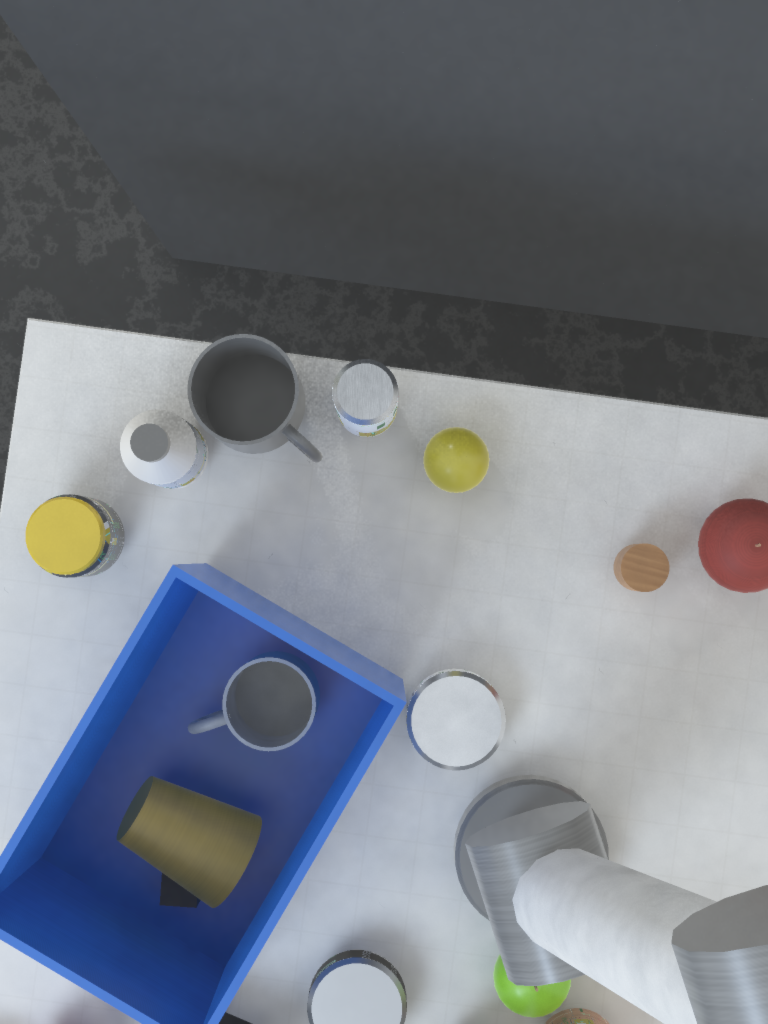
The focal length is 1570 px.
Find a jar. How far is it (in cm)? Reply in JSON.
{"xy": [74, 536], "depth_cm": 127.7}
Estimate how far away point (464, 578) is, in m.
1.37
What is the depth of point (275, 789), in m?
1.36
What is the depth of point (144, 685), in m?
1.37
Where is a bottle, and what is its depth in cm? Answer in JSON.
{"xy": [163, 449], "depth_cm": 123.1}
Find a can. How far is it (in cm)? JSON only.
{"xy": [365, 397], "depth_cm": 124.4}
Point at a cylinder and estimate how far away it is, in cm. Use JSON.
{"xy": [641, 567], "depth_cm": 133.1}
